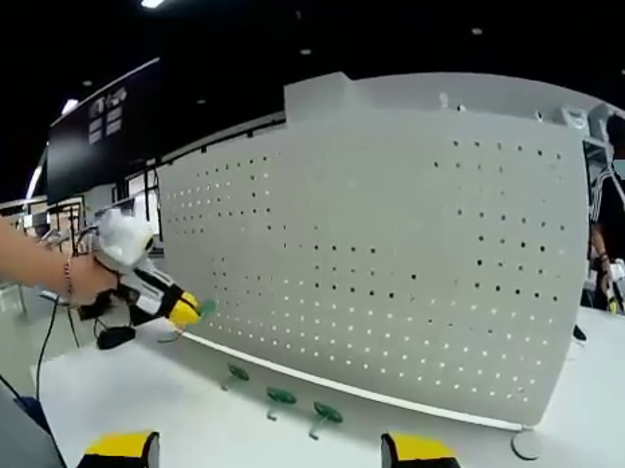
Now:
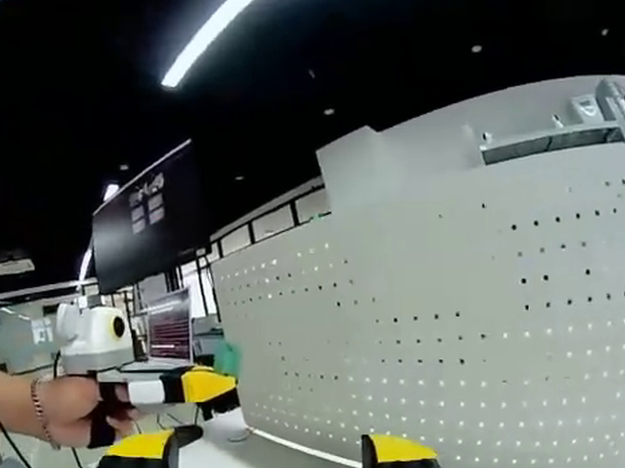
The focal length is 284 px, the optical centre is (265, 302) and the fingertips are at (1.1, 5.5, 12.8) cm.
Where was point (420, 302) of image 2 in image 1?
[356, 235]
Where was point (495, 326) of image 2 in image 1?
[426, 270]
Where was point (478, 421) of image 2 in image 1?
[400, 354]
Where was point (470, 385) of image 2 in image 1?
[394, 319]
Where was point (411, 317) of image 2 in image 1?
[344, 248]
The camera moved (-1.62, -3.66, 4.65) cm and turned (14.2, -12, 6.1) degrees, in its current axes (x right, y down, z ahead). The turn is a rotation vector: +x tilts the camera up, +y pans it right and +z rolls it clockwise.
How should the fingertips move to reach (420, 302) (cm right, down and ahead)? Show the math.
In image 1: (356, 235)
Lens distortion: too large to triangulate
Depth ≈ 27.7 cm
Right of the camera ≈ 16.8 cm
Down from the camera ≈ -0.1 cm
From the fingertips = (right, down, depth) - fingertips = (16.8, -0.1, 27.7) - (1.1, 5.5, 12.8) = (15.7, -5.6, 14.9) cm
If I closed now, would that point be between the fingertips? no
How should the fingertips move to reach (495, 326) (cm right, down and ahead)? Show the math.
In image 1: (426, 270)
Lens distortion: too large to triangulate
Depth ≈ 21.4 cm
Right of the camera ≈ 22.9 cm
Down from the camera ≈ 2.3 cm
From the fingertips = (right, down, depth) - fingertips = (22.9, 2.3, 21.4) - (1.1, 5.5, 12.8) = (21.8, -3.2, 8.6) cm
If I closed now, would that point be between the fingertips? no
